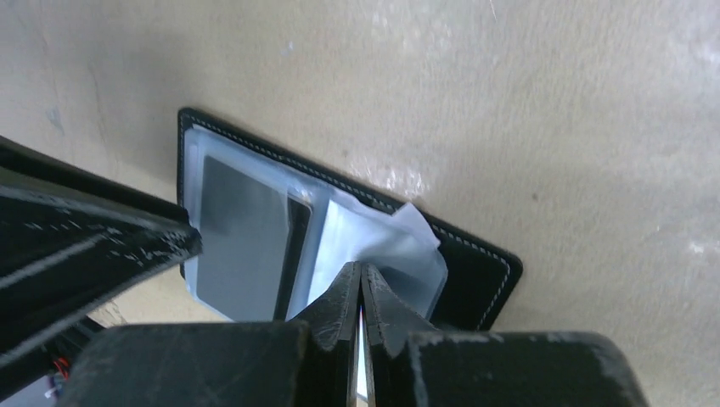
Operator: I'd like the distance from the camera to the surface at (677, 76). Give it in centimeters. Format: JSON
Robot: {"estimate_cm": 9.0}
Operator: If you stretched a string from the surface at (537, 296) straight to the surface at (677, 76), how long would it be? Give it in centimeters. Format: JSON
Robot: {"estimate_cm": 7.5}
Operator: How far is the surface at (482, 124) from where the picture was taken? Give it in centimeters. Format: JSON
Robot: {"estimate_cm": 11.5}
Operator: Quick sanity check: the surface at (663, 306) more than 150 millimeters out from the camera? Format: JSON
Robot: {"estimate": false}
